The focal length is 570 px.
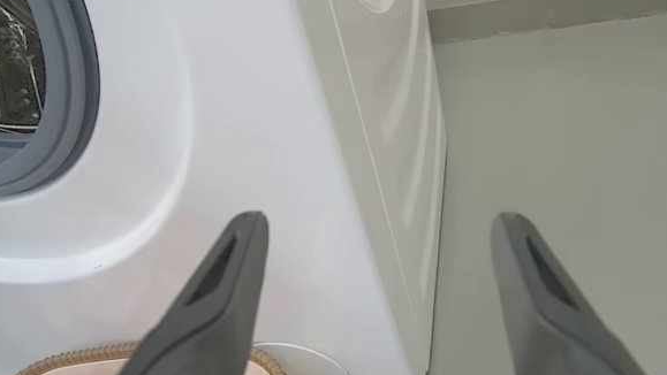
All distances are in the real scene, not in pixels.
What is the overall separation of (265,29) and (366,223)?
0.473 feet

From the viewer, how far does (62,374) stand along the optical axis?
511mm

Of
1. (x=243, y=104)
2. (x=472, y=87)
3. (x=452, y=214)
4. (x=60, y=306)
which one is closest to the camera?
(x=243, y=104)

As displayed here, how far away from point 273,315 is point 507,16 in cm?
81.7

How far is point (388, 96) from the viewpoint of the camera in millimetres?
453

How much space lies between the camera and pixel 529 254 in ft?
0.304

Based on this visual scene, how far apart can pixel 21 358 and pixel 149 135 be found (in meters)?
0.349

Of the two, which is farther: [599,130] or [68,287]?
[599,130]

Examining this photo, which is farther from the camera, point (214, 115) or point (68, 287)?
point (68, 287)

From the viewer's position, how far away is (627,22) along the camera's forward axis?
98.8 centimetres

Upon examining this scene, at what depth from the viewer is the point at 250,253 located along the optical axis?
95mm

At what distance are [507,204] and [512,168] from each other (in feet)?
0.241

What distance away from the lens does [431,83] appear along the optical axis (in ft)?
2.356

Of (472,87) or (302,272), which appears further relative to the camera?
(472,87)

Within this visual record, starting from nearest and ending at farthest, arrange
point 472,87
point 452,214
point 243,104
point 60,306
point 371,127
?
point 243,104 < point 371,127 < point 60,306 < point 452,214 < point 472,87

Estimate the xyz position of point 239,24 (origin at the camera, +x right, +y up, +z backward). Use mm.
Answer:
(-47, 81, -285)

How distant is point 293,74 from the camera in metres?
0.296

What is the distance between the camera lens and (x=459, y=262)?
2.144 ft

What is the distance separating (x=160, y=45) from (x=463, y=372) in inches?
16.18

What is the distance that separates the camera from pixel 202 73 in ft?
1.010

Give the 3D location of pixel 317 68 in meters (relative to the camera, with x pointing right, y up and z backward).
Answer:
(-0.008, 0.062, -0.296)

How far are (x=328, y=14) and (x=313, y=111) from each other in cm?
5.6

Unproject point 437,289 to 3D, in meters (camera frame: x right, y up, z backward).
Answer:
(0.116, -0.115, -0.632)
